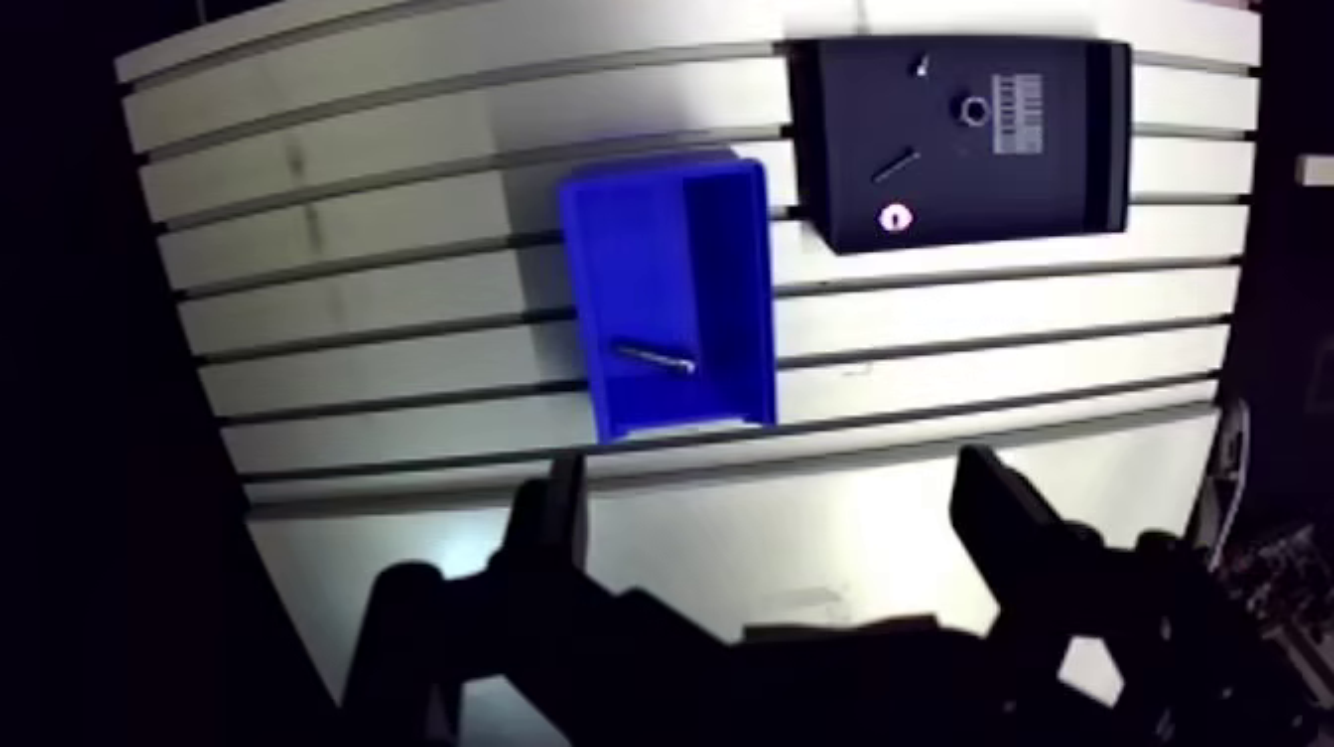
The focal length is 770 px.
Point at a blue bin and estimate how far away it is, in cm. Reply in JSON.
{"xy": [666, 259], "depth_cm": 45.4}
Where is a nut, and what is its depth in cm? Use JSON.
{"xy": [971, 112], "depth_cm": 40.7}
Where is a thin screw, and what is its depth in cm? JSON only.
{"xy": [902, 161], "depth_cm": 41.9}
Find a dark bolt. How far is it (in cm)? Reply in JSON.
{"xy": [652, 358], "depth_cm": 47.8}
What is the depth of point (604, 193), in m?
0.435
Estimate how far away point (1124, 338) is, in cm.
48.5
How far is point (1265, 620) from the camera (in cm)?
166.6
